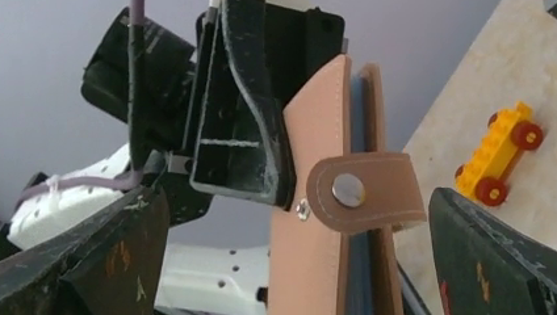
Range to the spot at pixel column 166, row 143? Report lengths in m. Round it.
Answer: It's 0.38 m away.
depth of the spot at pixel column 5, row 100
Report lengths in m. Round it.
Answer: Around 0.78 m.
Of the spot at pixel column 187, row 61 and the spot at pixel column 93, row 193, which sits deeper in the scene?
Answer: That's the spot at pixel column 93, row 193.
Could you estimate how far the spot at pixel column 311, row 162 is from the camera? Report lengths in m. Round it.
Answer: Estimated at 0.20 m.
